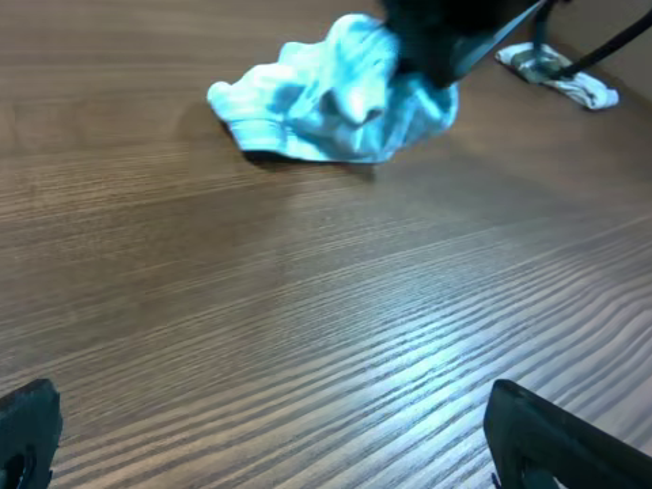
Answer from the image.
From the fingertips, the distance to the garment at (322,106) comes to 23.8 cm.
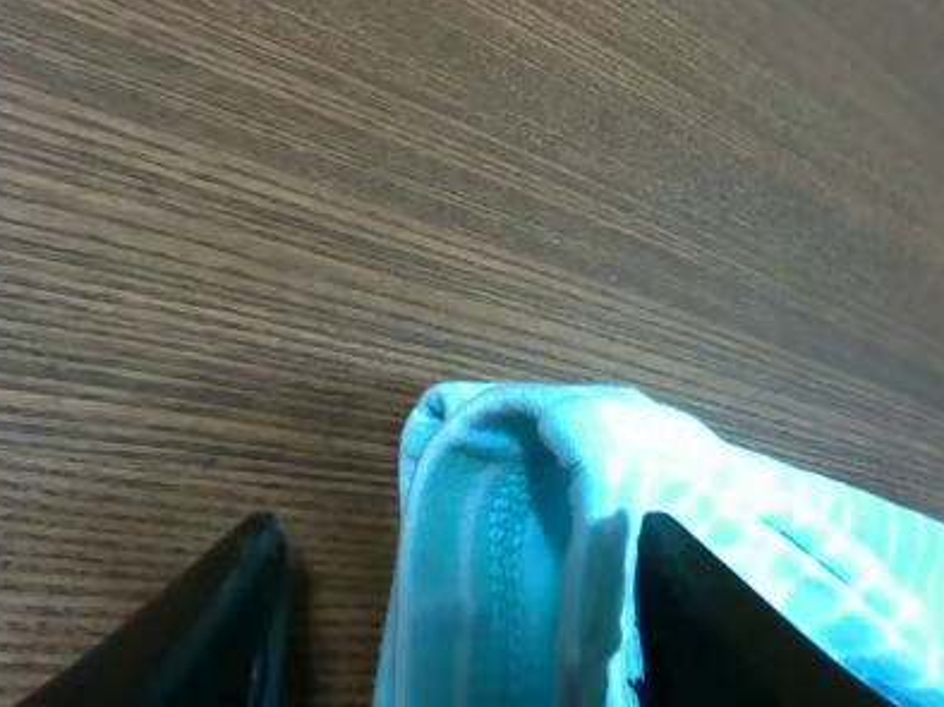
From the fingertips, the distance to the garment at (523,650) comes to 1.8 cm.
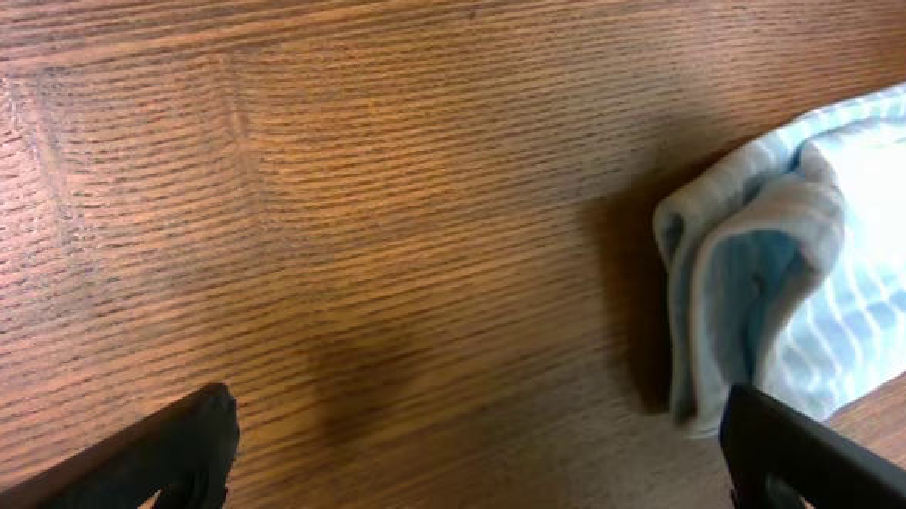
From the fingertips, the distance to the striped cloth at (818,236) comes to 9.1 cm.
